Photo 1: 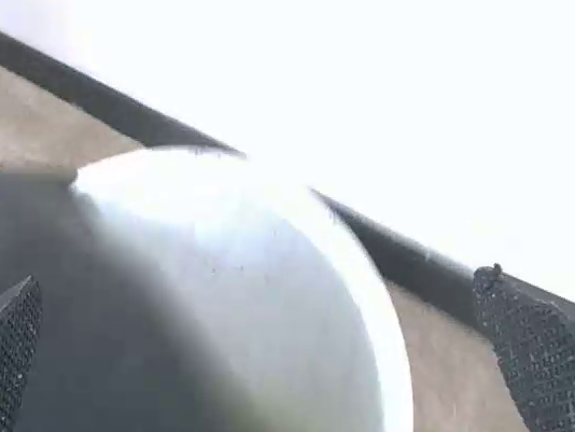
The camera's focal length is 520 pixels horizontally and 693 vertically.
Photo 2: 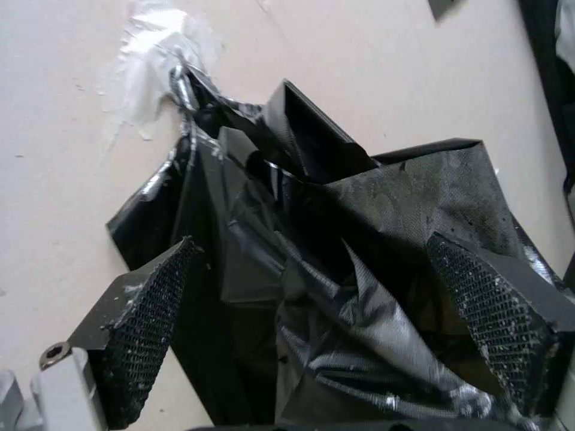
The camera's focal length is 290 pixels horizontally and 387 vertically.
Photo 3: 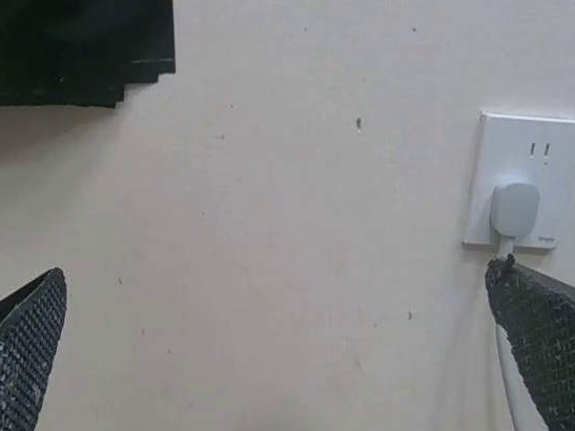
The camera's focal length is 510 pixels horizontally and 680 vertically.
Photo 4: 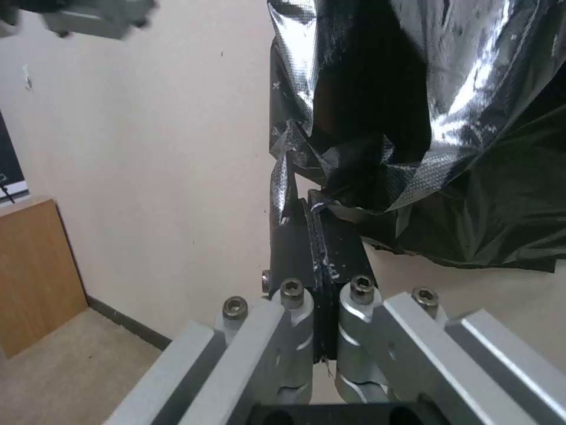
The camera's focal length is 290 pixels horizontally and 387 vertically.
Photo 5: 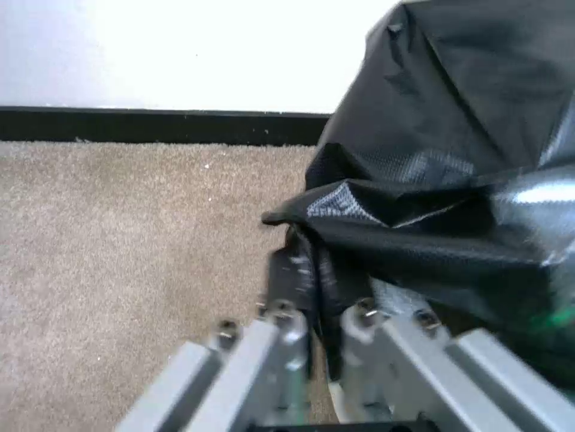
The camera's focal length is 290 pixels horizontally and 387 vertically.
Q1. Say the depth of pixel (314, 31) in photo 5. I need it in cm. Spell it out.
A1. forty-five centimetres

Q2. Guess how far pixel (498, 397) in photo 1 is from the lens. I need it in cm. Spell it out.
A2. fifty-three centimetres

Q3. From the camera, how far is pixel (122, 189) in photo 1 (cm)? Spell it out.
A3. thirty-five centimetres

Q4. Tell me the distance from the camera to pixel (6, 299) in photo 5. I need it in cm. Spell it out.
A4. thirty-eight centimetres

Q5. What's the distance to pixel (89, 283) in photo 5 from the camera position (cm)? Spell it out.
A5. thirty-nine centimetres

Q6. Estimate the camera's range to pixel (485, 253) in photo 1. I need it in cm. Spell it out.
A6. fifty-six centimetres

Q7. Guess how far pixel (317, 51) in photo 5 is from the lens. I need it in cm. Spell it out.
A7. forty-seven centimetres

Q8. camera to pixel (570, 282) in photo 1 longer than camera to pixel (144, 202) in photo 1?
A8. yes

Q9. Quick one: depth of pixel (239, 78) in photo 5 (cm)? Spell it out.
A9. forty-eight centimetres

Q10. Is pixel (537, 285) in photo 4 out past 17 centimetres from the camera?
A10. yes

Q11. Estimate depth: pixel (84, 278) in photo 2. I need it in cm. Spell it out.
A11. thirty centimetres

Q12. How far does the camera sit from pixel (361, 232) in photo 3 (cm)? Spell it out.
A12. forty-six centimetres

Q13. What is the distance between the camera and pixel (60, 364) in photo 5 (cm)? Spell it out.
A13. thirty-four centimetres

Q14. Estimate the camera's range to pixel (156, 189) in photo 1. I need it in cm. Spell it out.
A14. thirty-six centimetres

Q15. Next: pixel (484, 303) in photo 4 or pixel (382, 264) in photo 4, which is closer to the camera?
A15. pixel (484, 303) in photo 4

